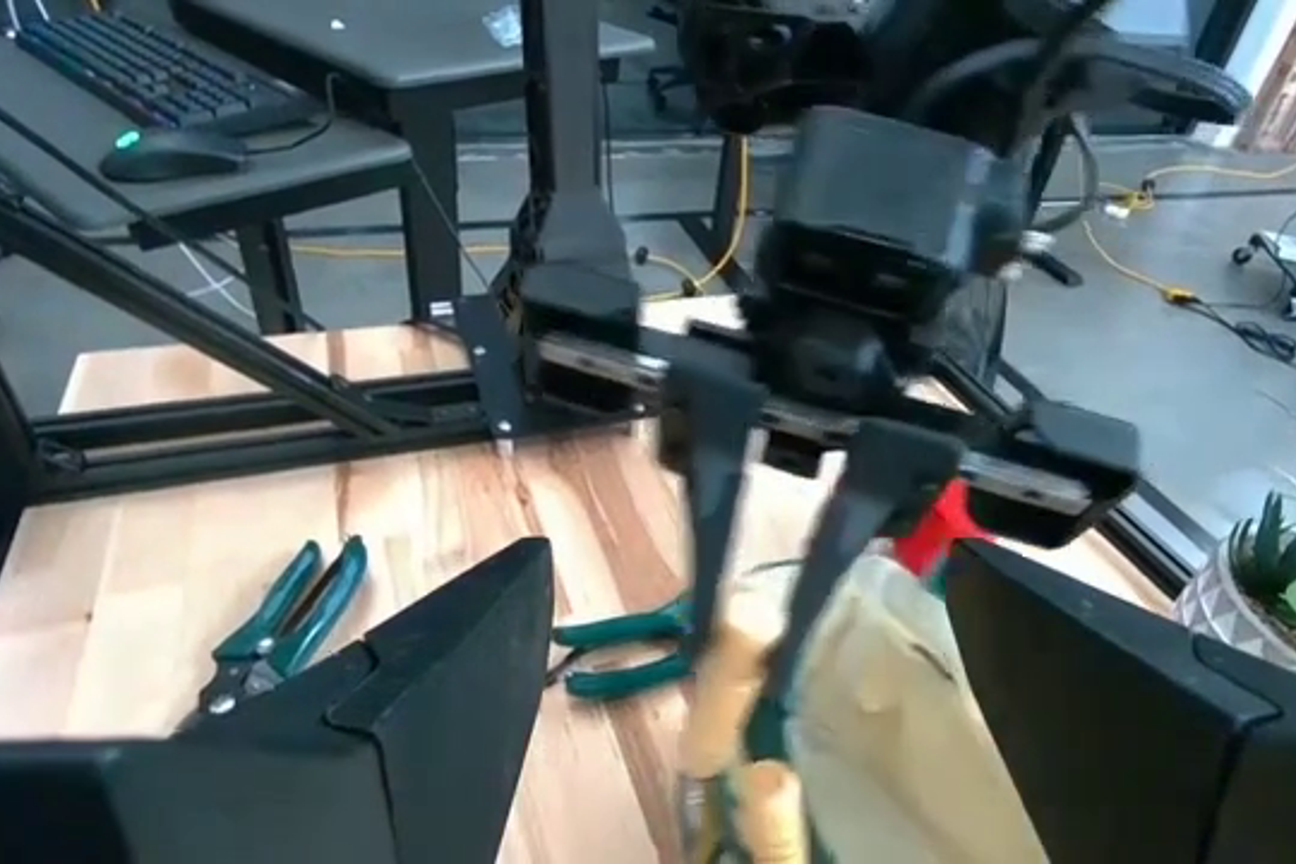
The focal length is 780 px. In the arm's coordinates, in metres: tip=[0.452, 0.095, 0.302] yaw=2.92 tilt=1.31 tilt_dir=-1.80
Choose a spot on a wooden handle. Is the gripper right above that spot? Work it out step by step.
Wooden handle: at (769, 819)
Going straight down, the gripper lands: below the image
Offset right in the image ~ 0.019 m
Offset up in the image ~ 0.042 m
Image right, in the arm's axes = (cos(yaw), sin(yaw)) = (cos(2.92), sin(2.92)) = (-0.976, 0.220)
Image up, in the arm's axes = (-sin(yaw), cos(yaw)) = (-0.220, -0.976)
Move = offset right * image right + offset up * image up = 0.019 * (-0.976, 0.220) + 0.042 * (-0.220, -0.976) = (-0.028, -0.037) m
Goal = tip + move = (0.452, 0.095) + (-0.028, -0.037) = (0.424, 0.058) m
Distance to move = sqrt((-0.028)**2 + (-0.037)**2) = 0.046 m
Lined up (within 0.02 m)? 0.046 >= 0.02, so no
